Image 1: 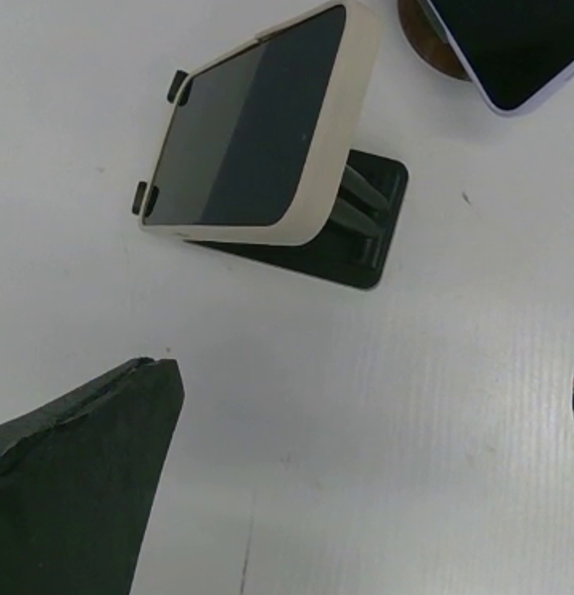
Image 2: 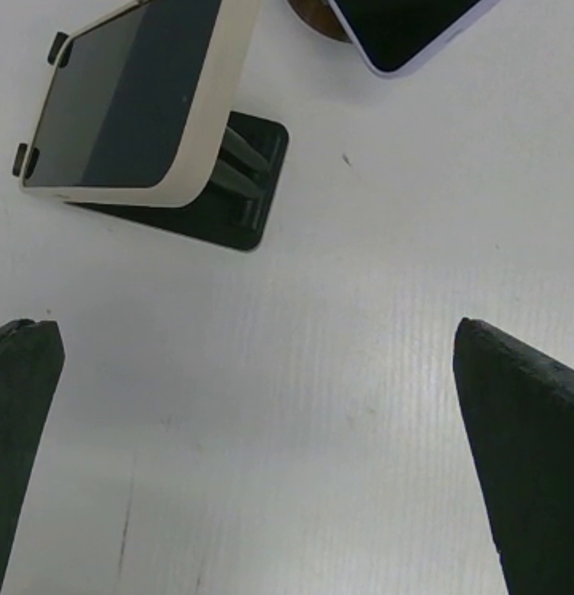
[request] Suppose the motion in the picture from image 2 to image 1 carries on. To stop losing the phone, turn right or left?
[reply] Right.
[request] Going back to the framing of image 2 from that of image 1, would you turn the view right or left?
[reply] Right.
